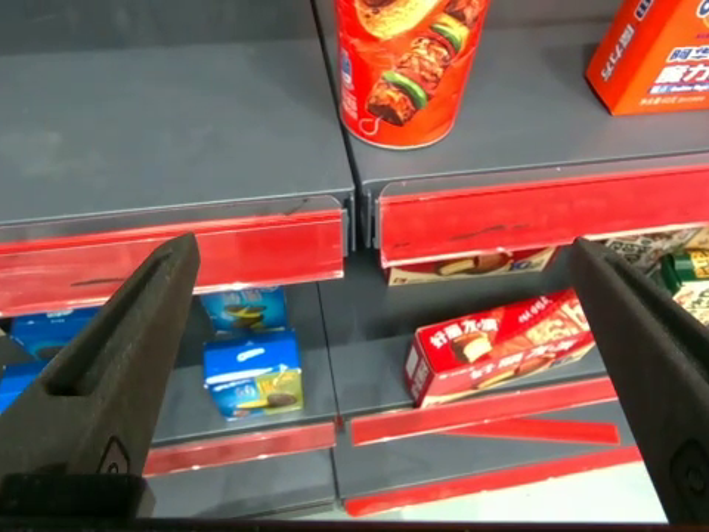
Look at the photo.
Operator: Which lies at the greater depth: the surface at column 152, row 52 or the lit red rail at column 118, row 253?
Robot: surface at column 152, row 52
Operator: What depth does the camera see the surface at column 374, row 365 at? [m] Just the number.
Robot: 0.630
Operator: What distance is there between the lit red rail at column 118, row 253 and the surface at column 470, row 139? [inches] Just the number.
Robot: 7.7
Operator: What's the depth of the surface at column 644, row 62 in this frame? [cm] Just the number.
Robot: 25.3
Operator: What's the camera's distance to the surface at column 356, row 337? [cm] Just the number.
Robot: 65.0
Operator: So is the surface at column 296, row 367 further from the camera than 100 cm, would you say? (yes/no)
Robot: no
